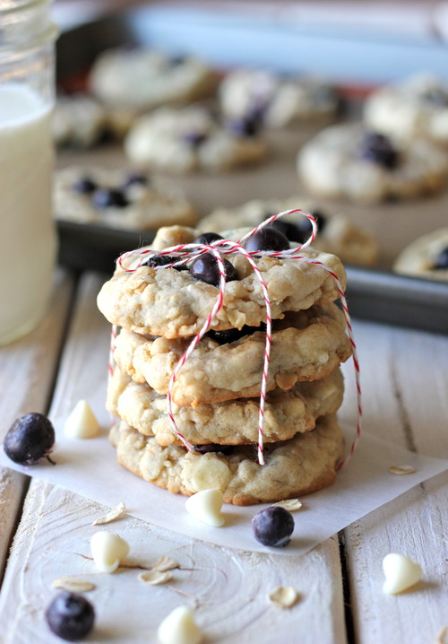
<question>What is the true 3D distance from the fresh blueberry at pixel column 30, row 439 to the white chocolate chunk on paper at pixel column 400, row 573?</question>
<answer>About 11.8 cm</answer>
<question>What distance is there between the stack of cookies at pixel column 227, row 371 and the cookie at pixel column 199, row 299?</question>
<answer>About 2.2 cm</answer>
<question>how far away is the white chocolate chip at pixel column 107, row 551 from the camera in this shot</question>
<answer>About 35.6 cm</answer>
<question>How far is the white chocolate chunk on paper at pixel column 400, row 573 from where the picture was taken?</question>
<answer>About 35.4 cm</answer>
